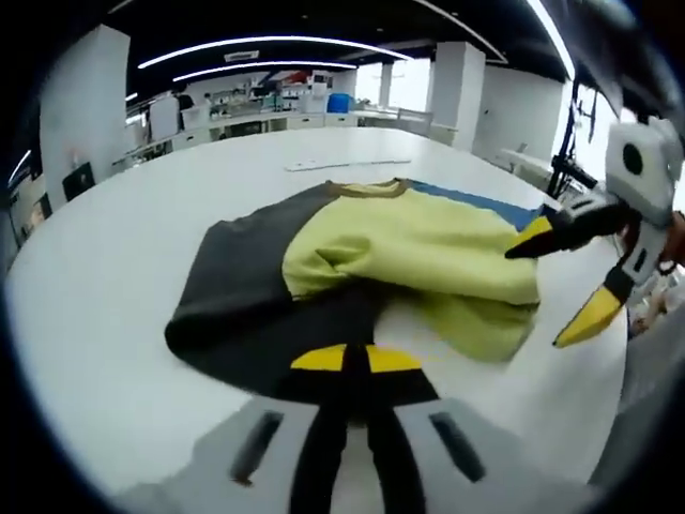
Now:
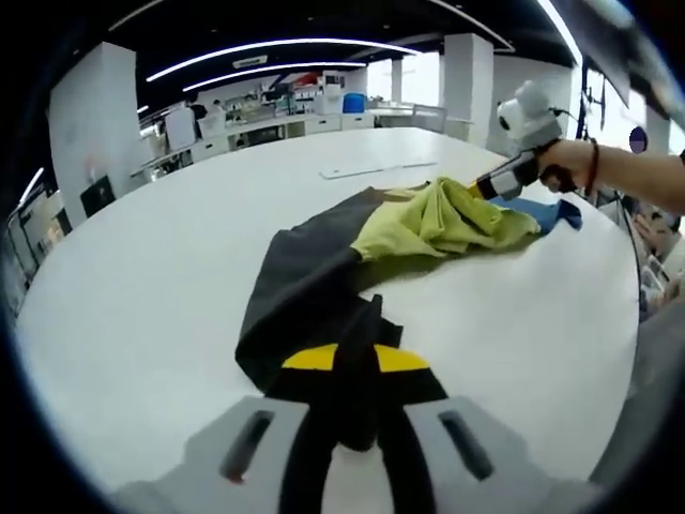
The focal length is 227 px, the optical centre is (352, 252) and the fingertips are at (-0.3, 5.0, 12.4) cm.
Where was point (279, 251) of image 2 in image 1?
[215, 243]
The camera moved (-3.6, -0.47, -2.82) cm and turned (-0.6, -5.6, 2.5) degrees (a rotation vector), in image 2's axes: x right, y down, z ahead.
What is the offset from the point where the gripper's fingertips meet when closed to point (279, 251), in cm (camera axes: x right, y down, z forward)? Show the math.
Same point in image 1: (215, 243)
Lens distortion: too large to triangulate
Estimated depth ≈ 23.7 cm
Right of the camera ≈ -7.9 cm
Down from the camera ≈ -0.2 cm
Offset = (right, down, depth) - fingertips = (-7.9, -0.2, 23.7) - (-0.3, 5.0, 12.4) = (-7.6, -5.2, 11.3) cm
Between the fingers? no
